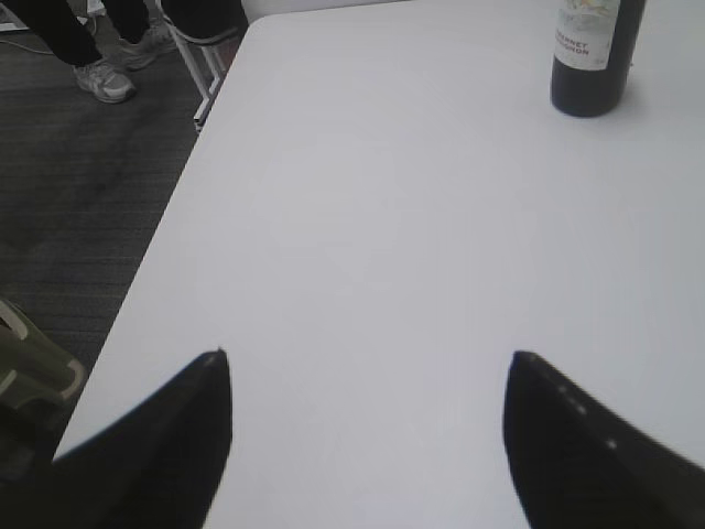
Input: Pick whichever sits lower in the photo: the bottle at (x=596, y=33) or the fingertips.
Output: the fingertips
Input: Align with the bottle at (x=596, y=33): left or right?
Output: right
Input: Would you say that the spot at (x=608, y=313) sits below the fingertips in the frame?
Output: no
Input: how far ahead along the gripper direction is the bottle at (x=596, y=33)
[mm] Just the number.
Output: 284
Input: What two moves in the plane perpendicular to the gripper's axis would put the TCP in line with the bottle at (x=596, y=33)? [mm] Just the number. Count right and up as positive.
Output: (154, 80)
